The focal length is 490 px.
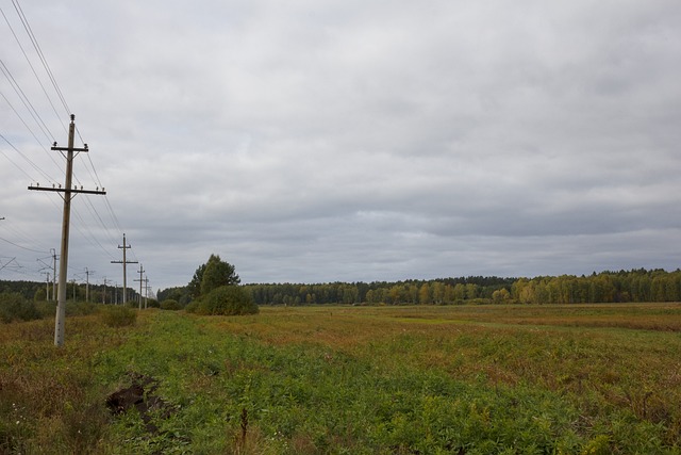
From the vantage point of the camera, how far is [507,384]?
46.1ft

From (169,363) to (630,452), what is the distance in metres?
12.7

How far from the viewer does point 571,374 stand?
16078 mm

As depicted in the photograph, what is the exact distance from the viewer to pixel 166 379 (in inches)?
506

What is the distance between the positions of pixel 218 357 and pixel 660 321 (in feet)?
151

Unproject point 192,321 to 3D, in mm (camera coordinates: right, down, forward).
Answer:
(-14257, 8994, 47531)

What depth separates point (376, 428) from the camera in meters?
8.70

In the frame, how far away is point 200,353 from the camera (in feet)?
58.2

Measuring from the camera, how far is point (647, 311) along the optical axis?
226 ft

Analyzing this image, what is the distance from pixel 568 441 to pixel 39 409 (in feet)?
31.3

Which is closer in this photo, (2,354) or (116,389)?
(116,389)

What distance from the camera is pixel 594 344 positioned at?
2247 cm

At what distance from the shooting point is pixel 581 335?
2947cm

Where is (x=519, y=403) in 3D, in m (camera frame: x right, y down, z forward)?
(3.70, 3.62, 10.21)

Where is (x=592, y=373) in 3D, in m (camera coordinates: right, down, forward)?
(8.06, 4.67, 15.85)

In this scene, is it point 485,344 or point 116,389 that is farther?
point 485,344

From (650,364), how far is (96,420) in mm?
17550

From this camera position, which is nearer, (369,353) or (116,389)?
(116,389)

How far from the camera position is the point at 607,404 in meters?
10.3

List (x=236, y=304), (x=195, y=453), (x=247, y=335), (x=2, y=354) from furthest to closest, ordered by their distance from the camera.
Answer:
1. (x=236, y=304)
2. (x=247, y=335)
3. (x=2, y=354)
4. (x=195, y=453)

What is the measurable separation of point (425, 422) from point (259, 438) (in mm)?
2911

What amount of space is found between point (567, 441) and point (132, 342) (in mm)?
20229

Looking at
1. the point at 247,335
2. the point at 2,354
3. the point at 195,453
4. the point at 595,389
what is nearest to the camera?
the point at 195,453
